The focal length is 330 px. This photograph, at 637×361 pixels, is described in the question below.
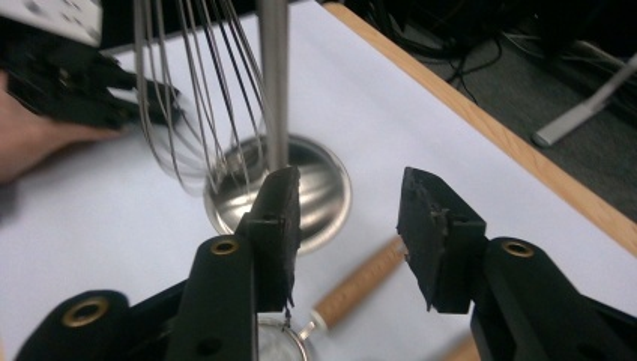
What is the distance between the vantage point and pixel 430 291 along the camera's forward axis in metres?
0.079

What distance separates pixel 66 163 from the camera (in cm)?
33.2

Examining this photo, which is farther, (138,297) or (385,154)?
(385,154)

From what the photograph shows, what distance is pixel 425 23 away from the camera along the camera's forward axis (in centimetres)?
160.8

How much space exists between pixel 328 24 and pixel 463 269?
51.1 centimetres

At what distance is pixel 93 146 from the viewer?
0.347 metres

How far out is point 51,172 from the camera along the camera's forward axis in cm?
32.4

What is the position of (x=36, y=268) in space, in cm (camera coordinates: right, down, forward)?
(-23.6, 7.4, 27.2)

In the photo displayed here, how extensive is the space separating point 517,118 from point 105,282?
154.2 cm

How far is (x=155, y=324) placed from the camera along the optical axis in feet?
0.198

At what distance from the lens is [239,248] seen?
6.8 centimetres

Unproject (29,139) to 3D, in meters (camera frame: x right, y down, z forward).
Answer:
(-0.250, -0.035, 0.281)

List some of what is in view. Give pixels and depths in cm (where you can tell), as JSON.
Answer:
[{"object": "pole", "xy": [274, 74], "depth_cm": 21.1}, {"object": "wooden handle", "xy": [361, 283], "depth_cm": 26.6}, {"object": "whisk wires", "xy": [187, 97]}]

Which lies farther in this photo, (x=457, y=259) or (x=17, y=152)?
(x=17, y=152)

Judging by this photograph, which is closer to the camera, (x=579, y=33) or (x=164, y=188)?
(x=164, y=188)

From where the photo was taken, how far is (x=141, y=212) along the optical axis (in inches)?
12.18

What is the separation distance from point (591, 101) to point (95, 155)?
5.766 feet

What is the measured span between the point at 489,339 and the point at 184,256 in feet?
0.901
